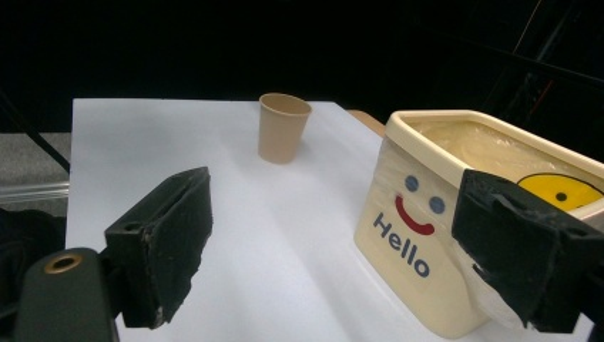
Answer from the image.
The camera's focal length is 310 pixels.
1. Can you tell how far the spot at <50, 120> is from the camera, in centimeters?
97.0 centimeters
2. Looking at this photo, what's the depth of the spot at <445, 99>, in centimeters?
131.4 centimeters
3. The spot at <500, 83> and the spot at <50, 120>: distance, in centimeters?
157.5 centimeters
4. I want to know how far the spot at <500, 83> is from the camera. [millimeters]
1173 millimeters
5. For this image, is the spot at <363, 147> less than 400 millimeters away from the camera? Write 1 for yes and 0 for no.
0
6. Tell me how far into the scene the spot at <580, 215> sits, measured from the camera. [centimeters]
18.7 centimeters
